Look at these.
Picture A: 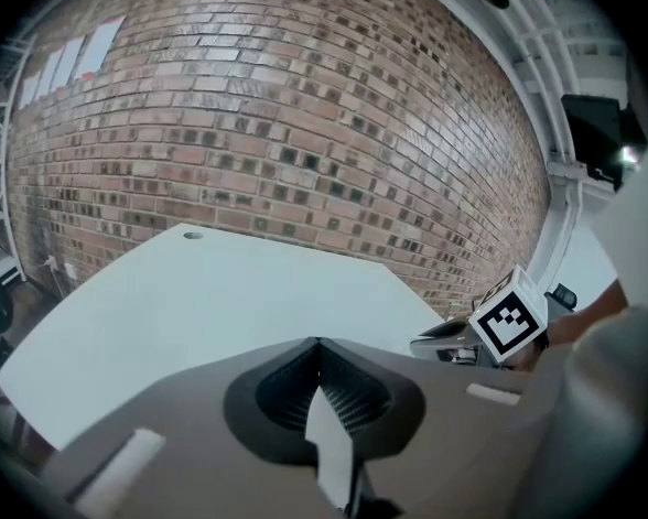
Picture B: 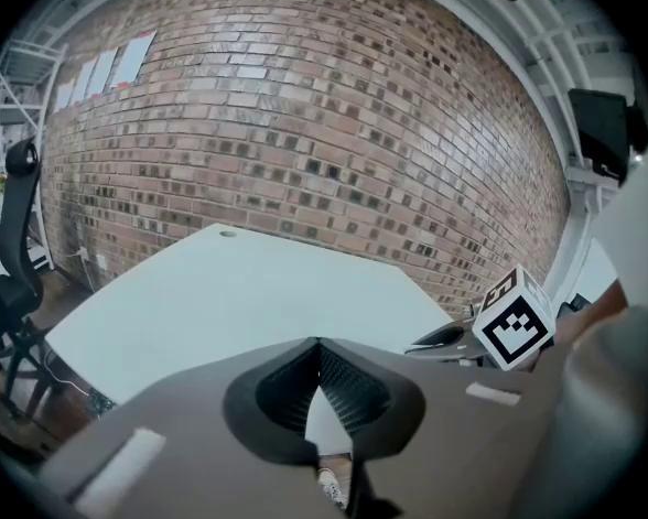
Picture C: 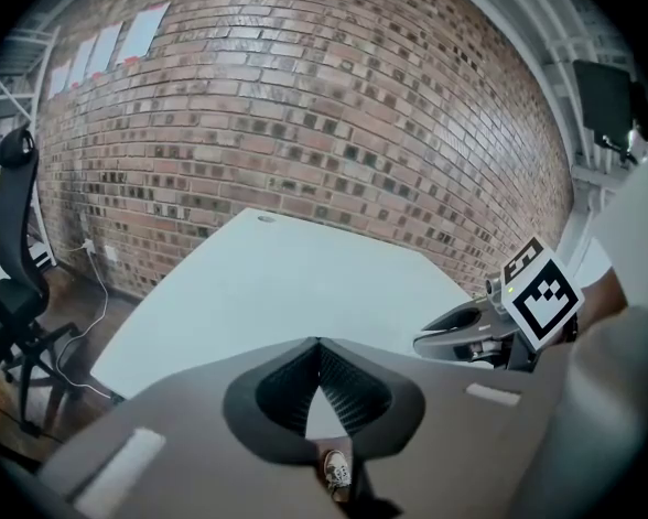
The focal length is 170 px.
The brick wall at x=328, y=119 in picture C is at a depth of 17.9 inches.
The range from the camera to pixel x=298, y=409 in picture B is 3.0 inches.
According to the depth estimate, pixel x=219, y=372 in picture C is 2.3 inches from the camera.
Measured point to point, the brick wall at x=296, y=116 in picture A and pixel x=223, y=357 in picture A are 24.1 inches apart.
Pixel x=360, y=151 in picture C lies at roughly 20.6 inches from the camera.
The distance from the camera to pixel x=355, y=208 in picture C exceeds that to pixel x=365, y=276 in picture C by 10.2 inches.
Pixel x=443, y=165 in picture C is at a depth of 22.7 inches.
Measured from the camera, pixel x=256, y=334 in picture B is 8.1 inches away.
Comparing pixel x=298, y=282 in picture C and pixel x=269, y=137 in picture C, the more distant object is pixel x=269, y=137 in picture C.
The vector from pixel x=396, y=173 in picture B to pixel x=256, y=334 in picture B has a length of 27.4 inches.
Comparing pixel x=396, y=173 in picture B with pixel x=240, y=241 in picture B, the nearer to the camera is pixel x=240, y=241 in picture B.
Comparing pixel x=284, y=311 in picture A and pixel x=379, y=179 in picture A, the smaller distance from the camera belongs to pixel x=284, y=311 in picture A.
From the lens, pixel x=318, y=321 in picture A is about 10.8 inches away.
